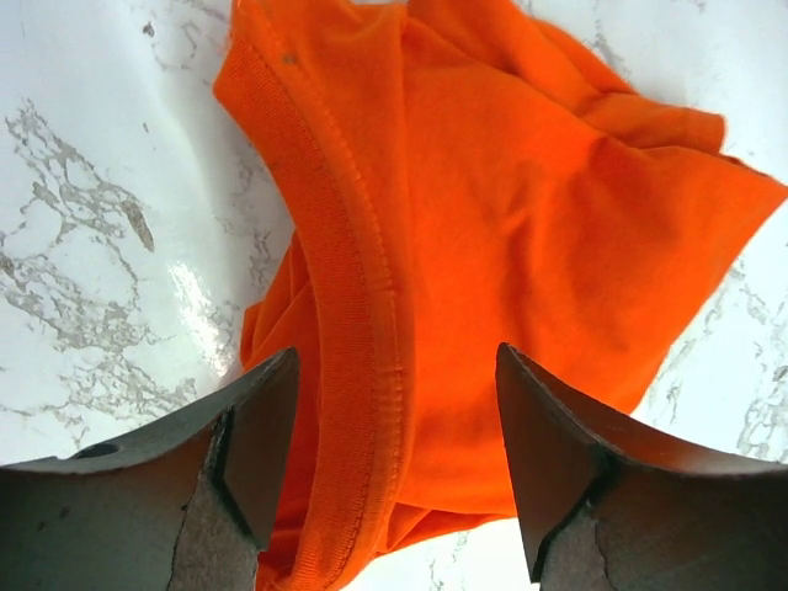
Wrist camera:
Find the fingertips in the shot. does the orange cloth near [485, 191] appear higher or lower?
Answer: Higher
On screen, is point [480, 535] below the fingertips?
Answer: Yes
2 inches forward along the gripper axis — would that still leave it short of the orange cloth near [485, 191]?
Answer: Yes
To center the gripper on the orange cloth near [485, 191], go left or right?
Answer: right
